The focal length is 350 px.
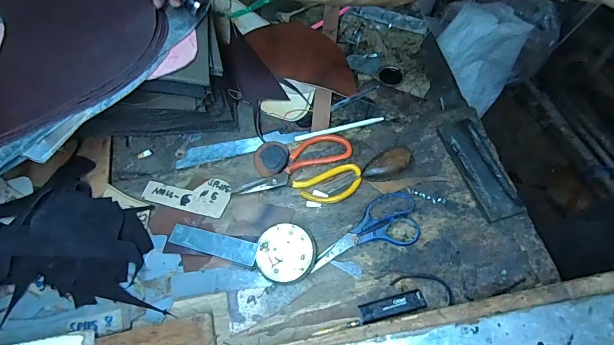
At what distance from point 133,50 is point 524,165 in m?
1.486

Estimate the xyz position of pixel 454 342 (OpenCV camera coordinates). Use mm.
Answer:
(163, 189, 390)

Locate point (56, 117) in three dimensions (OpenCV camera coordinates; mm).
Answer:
(-308, -67, 433)

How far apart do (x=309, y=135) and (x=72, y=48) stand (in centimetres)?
34.9

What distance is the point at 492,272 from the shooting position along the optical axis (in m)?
0.438

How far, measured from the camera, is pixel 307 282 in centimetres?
45.4

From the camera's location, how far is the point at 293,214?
0.491 metres

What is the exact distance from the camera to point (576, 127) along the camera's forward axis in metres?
1.379

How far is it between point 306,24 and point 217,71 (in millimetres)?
222

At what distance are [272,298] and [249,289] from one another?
1.25 inches

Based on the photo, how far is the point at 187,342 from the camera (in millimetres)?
419

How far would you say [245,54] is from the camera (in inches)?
24.19

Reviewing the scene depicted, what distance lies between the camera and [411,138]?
524 millimetres

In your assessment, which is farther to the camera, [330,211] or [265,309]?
[330,211]

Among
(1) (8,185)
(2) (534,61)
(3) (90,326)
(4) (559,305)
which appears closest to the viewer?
(4) (559,305)

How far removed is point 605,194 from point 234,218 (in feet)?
4.717

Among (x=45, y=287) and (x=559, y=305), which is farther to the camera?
(x=45, y=287)

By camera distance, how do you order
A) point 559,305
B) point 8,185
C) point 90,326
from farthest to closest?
point 8,185 → point 90,326 → point 559,305

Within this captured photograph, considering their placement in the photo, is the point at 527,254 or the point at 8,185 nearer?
the point at 527,254

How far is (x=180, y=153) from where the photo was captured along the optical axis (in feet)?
1.824

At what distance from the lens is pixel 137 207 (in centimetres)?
50.2

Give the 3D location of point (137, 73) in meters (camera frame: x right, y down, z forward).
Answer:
(-0.218, -0.128, 0.453)

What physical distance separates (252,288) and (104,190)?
264 mm
